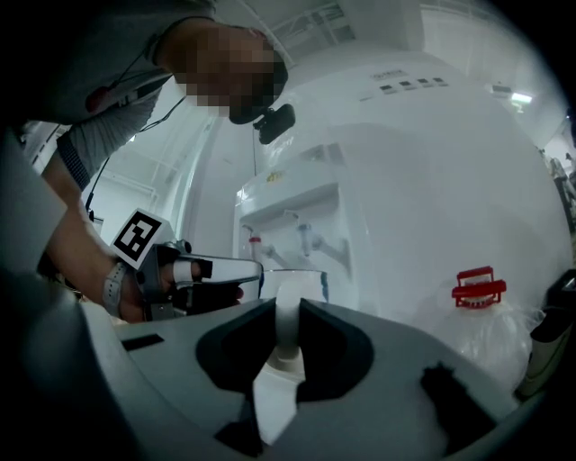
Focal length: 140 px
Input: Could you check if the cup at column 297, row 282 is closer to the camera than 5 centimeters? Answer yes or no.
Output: no
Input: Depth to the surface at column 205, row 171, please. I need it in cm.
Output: 74.8 centimeters
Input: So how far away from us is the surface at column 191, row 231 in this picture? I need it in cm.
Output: 61.4 centimeters
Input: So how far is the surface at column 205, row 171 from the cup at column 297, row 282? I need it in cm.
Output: 93.2 centimeters
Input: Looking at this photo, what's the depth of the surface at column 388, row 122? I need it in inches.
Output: 16.9 inches
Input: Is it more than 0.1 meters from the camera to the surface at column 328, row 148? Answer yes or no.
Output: yes
